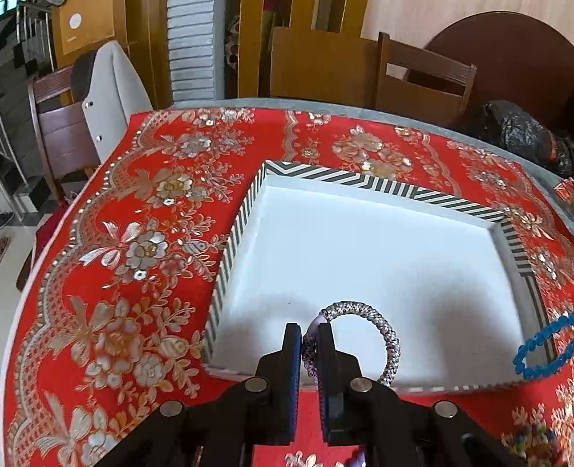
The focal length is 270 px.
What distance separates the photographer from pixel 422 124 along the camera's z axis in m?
0.533

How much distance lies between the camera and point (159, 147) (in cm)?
39.1

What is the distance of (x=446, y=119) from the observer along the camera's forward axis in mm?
815

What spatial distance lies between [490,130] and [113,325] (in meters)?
1.020

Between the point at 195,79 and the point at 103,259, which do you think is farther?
the point at 195,79

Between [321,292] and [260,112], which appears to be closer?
[321,292]

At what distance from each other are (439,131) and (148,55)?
3.285 ft

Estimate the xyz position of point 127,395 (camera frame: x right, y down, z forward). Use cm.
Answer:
(-13.0, 12.2, 16.1)

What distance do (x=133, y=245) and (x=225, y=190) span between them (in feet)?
0.411

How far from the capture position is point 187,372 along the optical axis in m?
0.181

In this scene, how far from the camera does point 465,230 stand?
30.1 cm

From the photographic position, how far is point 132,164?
0.361m

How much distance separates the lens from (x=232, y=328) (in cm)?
20.6

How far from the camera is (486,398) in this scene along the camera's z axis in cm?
16.3

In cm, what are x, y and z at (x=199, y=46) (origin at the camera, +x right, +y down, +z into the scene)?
(-33.7, -69.7, 80.6)

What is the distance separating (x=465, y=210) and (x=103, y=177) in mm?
510
